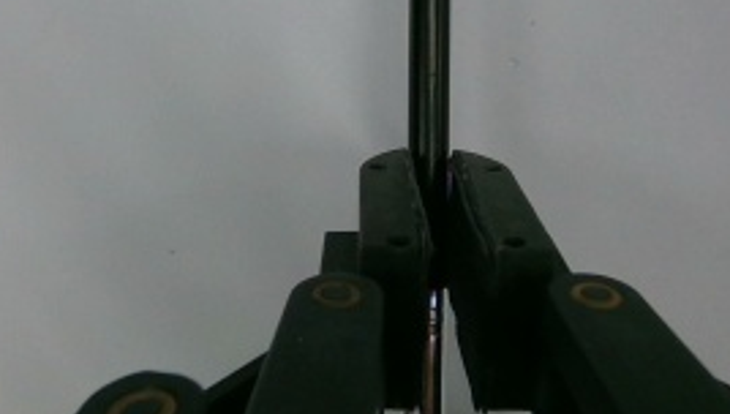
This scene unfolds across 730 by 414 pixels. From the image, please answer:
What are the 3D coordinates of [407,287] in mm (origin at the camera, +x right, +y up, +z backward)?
(5, -10, -72)

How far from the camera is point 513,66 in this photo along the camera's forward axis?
13.0 centimetres

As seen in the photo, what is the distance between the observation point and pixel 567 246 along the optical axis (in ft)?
0.43

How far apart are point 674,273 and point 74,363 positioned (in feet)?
0.44

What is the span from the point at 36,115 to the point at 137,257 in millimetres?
40

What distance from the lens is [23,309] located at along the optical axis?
13.6cm

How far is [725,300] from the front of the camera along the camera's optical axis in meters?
0.13

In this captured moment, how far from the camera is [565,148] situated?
130 mm

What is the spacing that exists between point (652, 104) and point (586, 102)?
1.5cm

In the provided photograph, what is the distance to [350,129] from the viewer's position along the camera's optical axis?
0.433 feet

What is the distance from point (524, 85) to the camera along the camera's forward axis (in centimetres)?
13.0

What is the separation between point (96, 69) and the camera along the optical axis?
0.13m

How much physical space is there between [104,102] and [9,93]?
22 mm

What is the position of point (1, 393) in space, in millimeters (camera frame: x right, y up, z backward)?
(-81, -41, -136)

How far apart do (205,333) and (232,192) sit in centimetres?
3.2

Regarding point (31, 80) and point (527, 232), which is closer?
point (527, 232)

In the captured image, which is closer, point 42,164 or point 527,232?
point 527,232

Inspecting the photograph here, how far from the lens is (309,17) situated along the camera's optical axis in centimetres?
13.1

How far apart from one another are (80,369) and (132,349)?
0.041 feet

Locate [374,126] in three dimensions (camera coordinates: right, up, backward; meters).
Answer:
(0.002, 0.018, -0.132)

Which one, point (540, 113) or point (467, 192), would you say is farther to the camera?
point (540, 113)
